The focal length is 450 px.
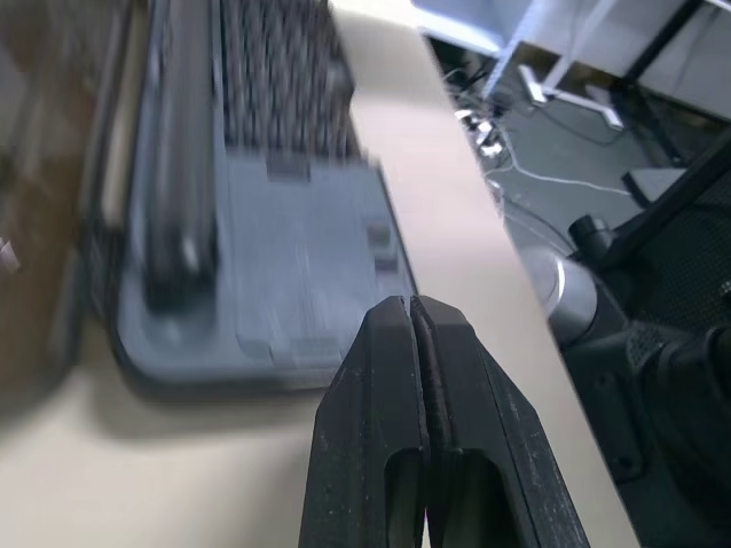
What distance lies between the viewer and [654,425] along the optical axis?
24.8 centimetres

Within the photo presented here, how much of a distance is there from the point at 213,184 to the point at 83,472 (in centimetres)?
8.2

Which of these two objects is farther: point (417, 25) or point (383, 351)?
point (417, 25)

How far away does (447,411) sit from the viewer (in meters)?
0.06

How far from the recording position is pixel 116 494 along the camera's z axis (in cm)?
9.5

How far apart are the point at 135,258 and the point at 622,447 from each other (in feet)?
0.88

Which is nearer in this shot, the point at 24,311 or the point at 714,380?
the point at 24,311

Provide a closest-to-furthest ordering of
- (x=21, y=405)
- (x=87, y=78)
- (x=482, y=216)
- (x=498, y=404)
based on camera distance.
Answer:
(x=498, y=404) → (x=21, y=405) → (x=87, y=78) → (x=482, y=216)

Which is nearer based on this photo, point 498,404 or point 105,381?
point 498,404

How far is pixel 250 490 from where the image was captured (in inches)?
4.07

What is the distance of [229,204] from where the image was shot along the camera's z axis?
0.445ft

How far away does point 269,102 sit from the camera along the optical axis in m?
0.17

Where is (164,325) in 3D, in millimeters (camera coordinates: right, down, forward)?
(-48, 12, 109)

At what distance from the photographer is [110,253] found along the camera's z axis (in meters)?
0.12

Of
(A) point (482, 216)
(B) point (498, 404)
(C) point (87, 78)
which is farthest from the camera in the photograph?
(A) point (482, 216)

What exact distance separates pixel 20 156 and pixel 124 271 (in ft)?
0.18

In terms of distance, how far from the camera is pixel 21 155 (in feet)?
0.42

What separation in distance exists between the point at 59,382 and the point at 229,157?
0.08 metres

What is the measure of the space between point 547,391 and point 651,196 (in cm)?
49.1

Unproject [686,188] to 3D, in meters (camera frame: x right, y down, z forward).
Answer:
(0.304, -0.081, 0.424)

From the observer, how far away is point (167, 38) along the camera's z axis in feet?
0.54

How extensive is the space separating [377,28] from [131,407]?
242mm

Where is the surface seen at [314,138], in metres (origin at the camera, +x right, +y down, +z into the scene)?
(-0.019, -0.050, 0.165)
